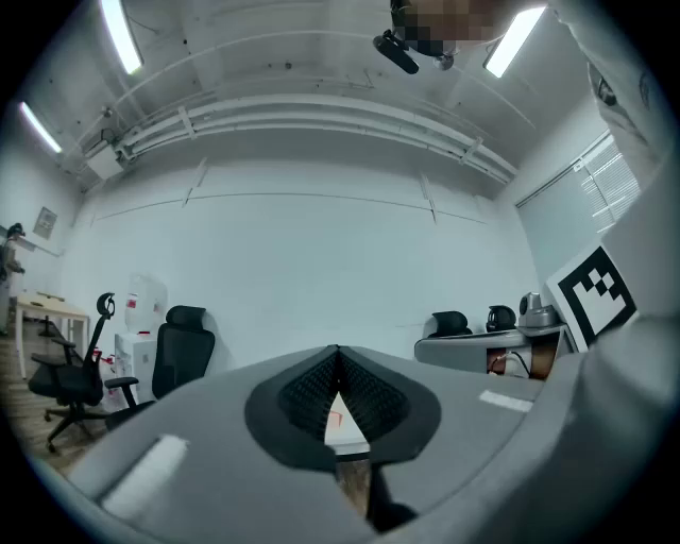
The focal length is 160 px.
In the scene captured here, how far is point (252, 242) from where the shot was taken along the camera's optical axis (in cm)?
116.8

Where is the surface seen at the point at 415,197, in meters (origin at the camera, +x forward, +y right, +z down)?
(1.579, 0.842, -0.783)

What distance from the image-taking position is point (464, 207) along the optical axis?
169.0 centimetres

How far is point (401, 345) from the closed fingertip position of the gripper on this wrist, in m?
1.186

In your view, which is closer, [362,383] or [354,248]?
[362,383]

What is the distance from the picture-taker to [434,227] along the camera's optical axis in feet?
4.834

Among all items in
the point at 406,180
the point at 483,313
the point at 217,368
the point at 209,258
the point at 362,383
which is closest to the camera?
the point at 362,383

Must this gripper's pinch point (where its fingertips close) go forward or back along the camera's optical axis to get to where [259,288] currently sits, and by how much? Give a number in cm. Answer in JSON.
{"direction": "forward", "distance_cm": 96.4}

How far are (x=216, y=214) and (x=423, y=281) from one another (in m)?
1.920

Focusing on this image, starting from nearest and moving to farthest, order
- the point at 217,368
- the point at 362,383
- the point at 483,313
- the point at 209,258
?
the point at 362,383 → the point at 217,368 → the point at 209,258 → the point at 483,313

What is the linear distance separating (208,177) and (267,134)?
3.174 ft

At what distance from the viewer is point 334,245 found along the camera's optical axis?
1.253 meters

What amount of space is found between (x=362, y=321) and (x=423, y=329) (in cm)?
50.7

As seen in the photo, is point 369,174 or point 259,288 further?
point 369,174

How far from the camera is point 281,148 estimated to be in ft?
5.110

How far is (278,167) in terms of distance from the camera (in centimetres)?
145.0

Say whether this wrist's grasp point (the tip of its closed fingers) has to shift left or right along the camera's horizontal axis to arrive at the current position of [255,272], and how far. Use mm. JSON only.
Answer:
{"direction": "left", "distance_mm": 627}

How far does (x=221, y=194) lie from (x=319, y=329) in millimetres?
1525

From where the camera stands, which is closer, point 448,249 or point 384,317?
point 384,317

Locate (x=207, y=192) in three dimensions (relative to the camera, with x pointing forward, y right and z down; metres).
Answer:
(1.250, -1.319, -0.757)

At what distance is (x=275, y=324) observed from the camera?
101.5 centimetres

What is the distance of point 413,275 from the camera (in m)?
1.268

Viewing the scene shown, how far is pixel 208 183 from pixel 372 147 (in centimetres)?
199.5

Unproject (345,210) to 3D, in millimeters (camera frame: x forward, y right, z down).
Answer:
(1378, 58, -511)

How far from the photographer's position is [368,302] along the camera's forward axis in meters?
1.150

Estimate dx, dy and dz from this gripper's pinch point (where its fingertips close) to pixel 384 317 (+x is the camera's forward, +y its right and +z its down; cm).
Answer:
(101.9, 32.2, 30.9)

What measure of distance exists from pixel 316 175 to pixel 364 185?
50.3 cm
